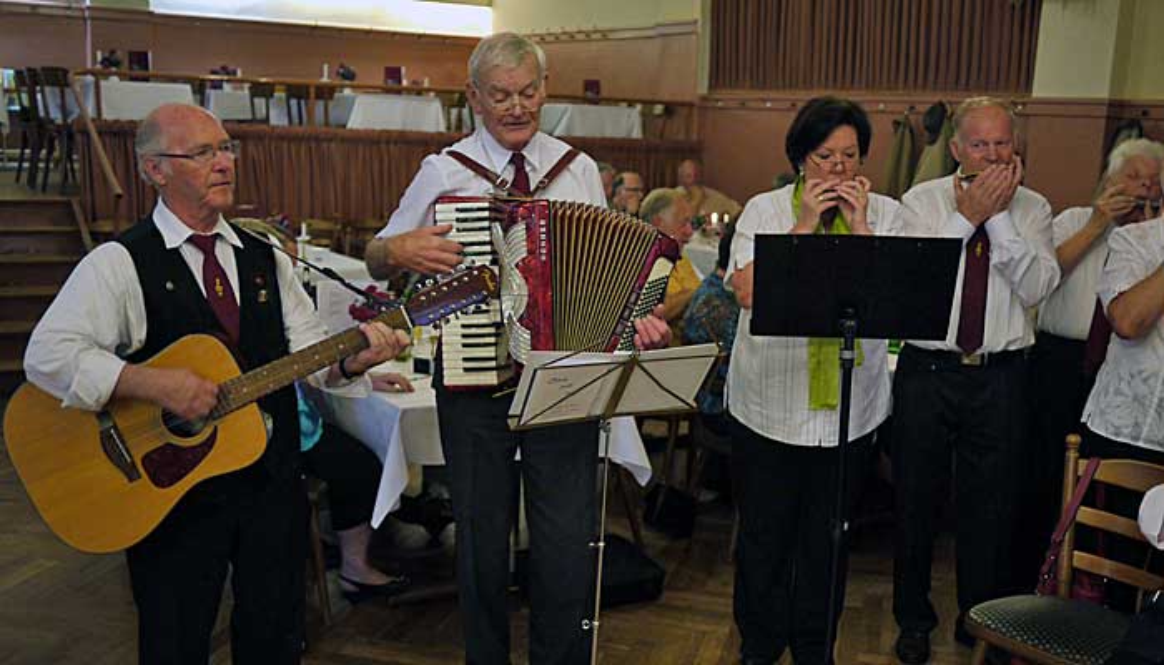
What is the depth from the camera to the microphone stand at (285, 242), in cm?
241.8
